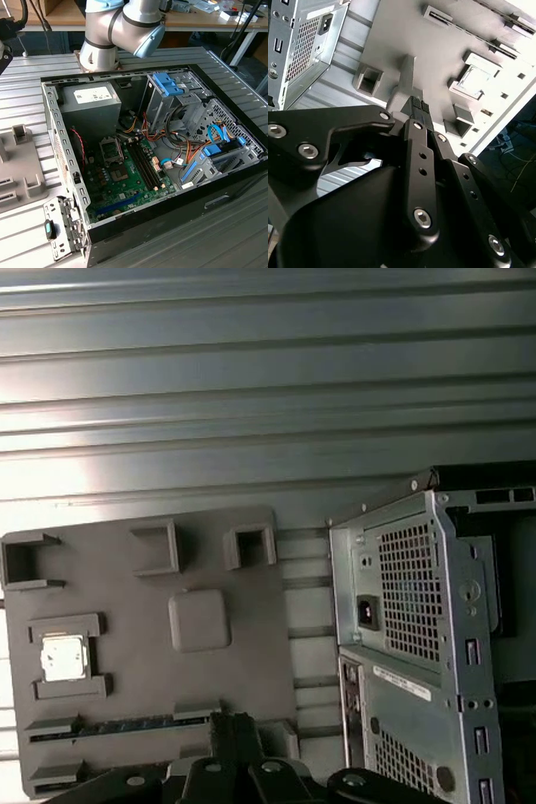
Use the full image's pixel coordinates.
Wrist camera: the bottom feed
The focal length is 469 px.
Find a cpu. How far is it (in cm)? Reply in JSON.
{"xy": [64, 655], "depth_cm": 35.2}
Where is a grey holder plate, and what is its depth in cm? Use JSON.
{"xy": [253, 658], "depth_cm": 36.7}
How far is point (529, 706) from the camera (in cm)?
34.8
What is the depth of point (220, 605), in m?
0.230
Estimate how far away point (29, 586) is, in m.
0.328
